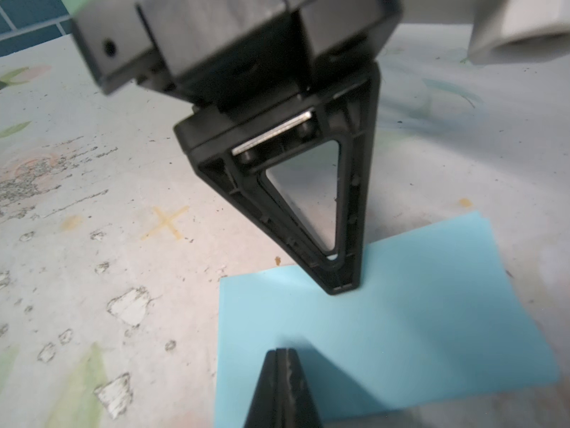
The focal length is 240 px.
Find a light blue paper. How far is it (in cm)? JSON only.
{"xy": [432, 335], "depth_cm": 10.2}
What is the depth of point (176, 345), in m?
0.108
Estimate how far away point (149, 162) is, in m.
0.183
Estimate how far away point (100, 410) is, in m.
0.096
